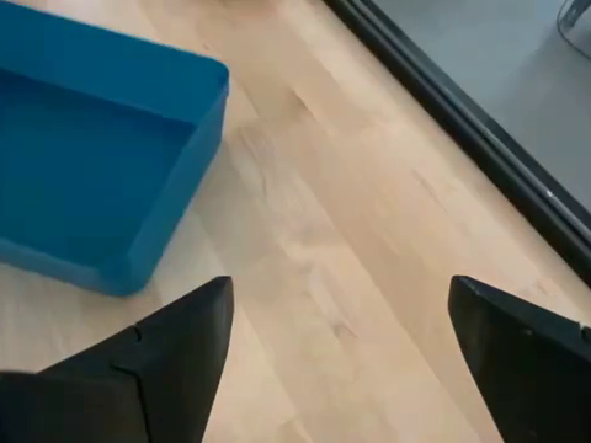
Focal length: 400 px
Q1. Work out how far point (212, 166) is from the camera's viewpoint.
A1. 336 millimeters

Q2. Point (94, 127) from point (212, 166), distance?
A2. 108 millimeters

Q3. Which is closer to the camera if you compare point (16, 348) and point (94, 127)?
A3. Point (16, 348)

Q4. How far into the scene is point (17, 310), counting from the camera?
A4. 257 millimeters

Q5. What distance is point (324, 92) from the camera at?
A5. 401 millimeters

